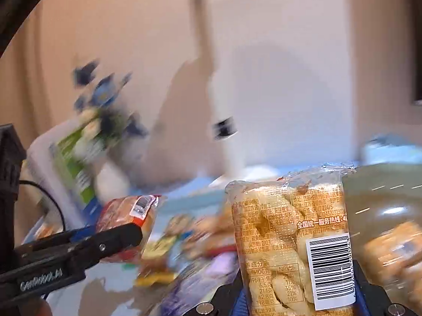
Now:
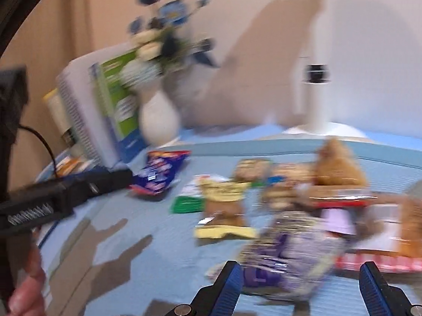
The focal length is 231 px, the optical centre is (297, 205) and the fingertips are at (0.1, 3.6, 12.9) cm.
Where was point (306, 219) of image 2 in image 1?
[197, 267]
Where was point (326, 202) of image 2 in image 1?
[215, 250]
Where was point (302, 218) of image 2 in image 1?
[195, 267]
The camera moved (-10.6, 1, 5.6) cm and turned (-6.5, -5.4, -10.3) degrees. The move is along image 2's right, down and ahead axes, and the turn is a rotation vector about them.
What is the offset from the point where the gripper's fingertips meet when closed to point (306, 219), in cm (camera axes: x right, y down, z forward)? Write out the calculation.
In image 1: (197, 267)
Lens distortion: too large to triangulate
Depth ≈ 20.3 cm
Right of the camera = (x − centre x) × depth ÷ focal length = (306 − 297) × 20.3 ÷ 231 = 0.8 cm
Down from the camera = (y − centre y) × depth ÷ focal length = (219 − 205) × 20.3 ÷ 231 = 1.2 cm
Offset = (right, down, depth) − fingertips = (0.8, 1.2, 20.3) − (0.1, 3.6, 12.9) = (0.7, -2.4, 7.4) cm
Between the fingers? no
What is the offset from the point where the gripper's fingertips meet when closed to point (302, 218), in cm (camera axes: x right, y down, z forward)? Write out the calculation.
In image 1: (195, 267)
Lens distortion: too large to triangulate
Depth ≈ 20.3 cm
Right of the camera = (x − centre x) × depth ÷ focal length = (302 − 297) × 20.3 ÷ 231 = 0.4 cm
Down from the camera = (y − centre y) × depth ÷ focal length = (218 − 205) × 20.3 ÷ 231 = 1.1 cm
Offset = (right, down, depth) − fingertips = (0.4, 1.1, 20.3) − (0.1, 3.6, 12.9) = (0.3, -2.5, 7.4) cm
Between the fingers? no
